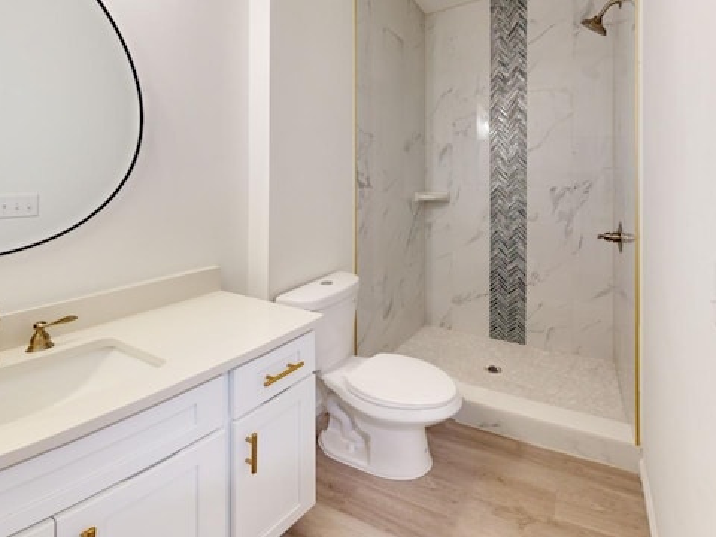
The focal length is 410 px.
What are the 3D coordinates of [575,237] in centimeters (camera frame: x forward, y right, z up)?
(258, 144, 20)

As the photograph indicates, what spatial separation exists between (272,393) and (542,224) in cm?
223

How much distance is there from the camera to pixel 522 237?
2784mm

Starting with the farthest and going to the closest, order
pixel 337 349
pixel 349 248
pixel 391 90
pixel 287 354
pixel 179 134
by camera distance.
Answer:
pixel 391 90
pixel 349 248
pixel 337 349
pixel 179 134
pixel 287 354

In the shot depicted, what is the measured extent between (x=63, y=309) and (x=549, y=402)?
2076 millimetres

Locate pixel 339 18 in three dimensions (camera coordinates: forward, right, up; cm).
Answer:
(205, -8, 123)

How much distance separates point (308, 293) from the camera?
1733 mm

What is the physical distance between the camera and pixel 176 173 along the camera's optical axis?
4.97 feet

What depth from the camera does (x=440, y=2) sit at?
110 inches

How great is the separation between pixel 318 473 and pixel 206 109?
1504 mm

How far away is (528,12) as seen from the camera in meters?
2.59

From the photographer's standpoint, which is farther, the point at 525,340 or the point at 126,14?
the point at 525,340

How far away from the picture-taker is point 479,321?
9.93 feet

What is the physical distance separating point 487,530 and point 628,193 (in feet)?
5.14

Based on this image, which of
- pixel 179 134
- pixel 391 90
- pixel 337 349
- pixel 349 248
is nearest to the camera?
pixel 179 134

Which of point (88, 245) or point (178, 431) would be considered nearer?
point (178, 431)

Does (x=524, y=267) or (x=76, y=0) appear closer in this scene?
(x=76, y=0)

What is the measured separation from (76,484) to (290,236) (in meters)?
1.17

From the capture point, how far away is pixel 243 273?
5.78ft

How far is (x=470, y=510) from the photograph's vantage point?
1.49 m

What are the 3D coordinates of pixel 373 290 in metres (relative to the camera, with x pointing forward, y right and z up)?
(2.55, 0.11, -0.13)

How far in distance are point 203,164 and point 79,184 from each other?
16.3 inches

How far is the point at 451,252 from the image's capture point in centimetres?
309
